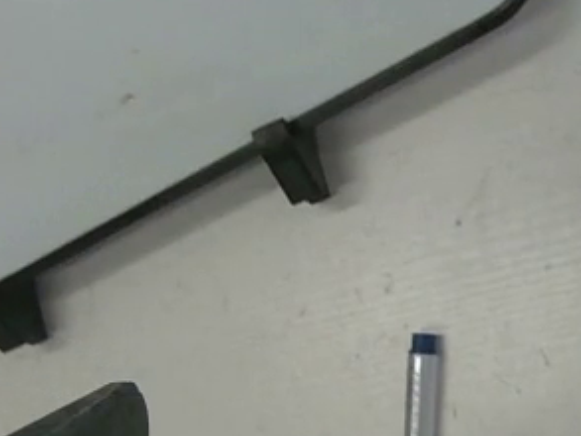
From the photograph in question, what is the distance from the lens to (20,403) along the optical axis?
0.399 meters

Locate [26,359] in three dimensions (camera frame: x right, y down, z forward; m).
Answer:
(-0.116, 0.064, 0.400)

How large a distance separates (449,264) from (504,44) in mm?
82

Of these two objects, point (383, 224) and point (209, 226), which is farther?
point (209, 226)

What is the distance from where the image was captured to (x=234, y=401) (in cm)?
34.6

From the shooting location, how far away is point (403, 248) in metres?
0.320

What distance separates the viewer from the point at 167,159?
0.333 meters

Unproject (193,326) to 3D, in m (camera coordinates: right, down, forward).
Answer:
(-0.038, 0.045, 0.360)

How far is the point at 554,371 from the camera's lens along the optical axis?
28.6 cm

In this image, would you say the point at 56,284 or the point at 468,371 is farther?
the point at 56,284

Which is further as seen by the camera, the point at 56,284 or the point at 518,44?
the point at 56,284

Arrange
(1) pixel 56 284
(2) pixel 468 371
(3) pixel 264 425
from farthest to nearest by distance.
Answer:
1. (1) pixel 56 284
2. (3) pixel 264 425
3. (2) pixel 468 371

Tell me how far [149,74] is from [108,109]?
2.2 centimetres

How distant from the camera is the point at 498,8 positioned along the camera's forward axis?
28.3 cm

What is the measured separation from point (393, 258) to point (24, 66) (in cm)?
15.1

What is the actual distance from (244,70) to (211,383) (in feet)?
0.413

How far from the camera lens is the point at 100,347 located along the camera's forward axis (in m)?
0.381

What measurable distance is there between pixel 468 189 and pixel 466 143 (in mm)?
17

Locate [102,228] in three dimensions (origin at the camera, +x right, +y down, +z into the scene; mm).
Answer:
(-72, 5, 352)

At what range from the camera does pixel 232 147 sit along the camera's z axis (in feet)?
1.065

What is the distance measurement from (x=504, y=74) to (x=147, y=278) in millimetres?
170

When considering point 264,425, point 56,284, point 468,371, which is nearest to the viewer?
point 468,371

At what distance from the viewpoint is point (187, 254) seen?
36.6 cm
